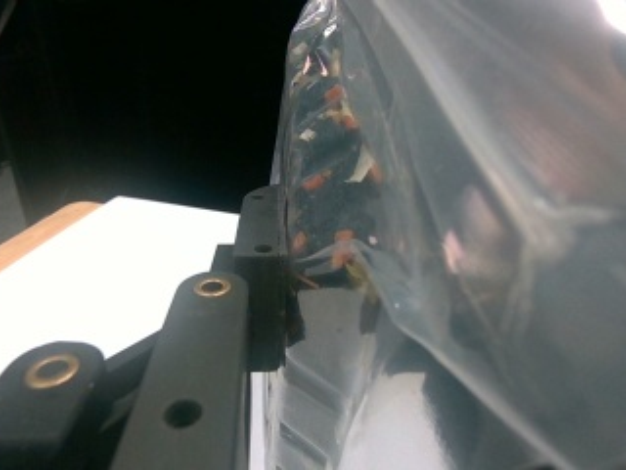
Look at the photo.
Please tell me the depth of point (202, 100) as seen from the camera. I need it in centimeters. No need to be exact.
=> That's 113cm.
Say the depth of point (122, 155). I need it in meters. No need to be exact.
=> 1.28m or so.
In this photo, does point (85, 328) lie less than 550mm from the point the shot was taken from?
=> Yes.
